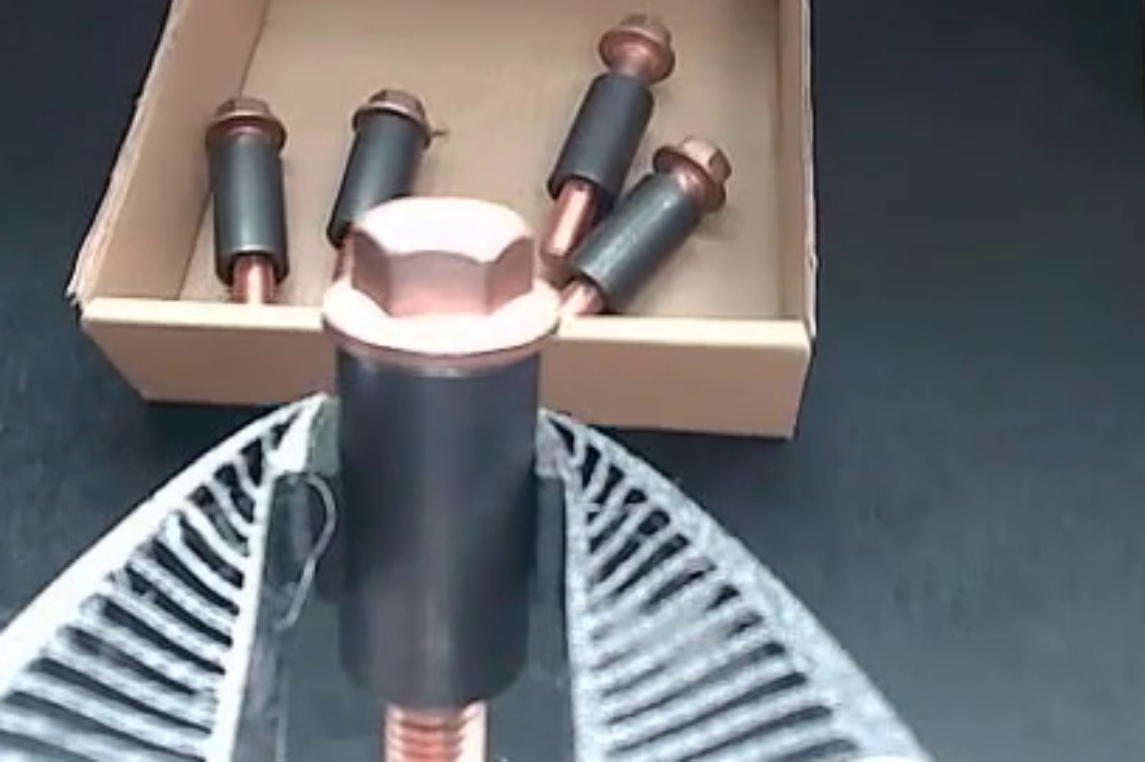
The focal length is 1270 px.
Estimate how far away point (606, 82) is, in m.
0.33
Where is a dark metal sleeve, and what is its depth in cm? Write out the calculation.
Location: (609, 125)
Endpoints: (572, 128), (635, 154)
Span in pixels = sqrt((635 - 572)^2 + (154 - 128)^2) = 68 px
True span ≈ 1.7 cm
Distance from the camera = focal length * true span / span in pixels = 1270 * 1.7 / 68 = 31.8 cm
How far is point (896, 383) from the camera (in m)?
0.29
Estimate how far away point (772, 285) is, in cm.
30.9
